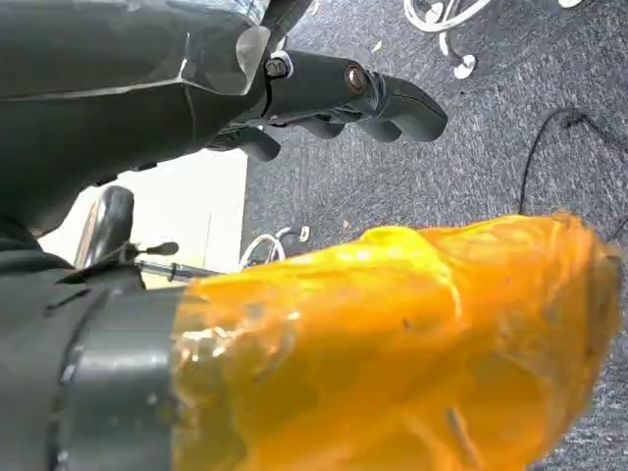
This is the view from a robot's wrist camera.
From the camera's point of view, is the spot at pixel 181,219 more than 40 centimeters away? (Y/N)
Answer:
Y
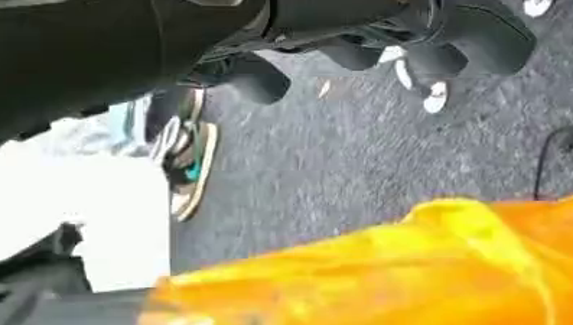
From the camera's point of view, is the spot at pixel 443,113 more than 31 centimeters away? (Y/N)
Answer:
Y
